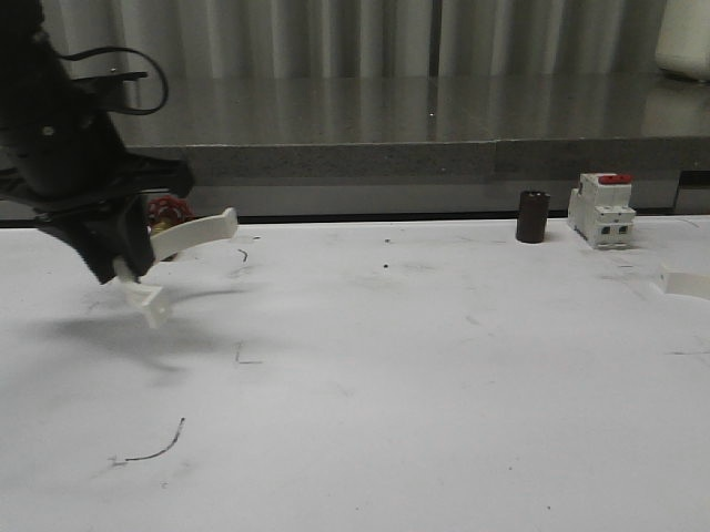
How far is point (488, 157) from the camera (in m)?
0.618
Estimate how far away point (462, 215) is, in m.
0.665
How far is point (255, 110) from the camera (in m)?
1.322
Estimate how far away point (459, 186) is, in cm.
65.0
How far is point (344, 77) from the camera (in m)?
1.279
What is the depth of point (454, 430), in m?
0.338
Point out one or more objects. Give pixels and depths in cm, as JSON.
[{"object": "white object on countertop", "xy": [683, 47], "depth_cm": 101.3}, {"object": "black cylindrical capacitor", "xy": [535, 210], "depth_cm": 57.3}]
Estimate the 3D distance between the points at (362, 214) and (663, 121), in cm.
75.3
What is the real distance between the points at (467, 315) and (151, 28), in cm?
104.6
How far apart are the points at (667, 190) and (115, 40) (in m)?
1.175
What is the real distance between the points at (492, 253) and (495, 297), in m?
0.099
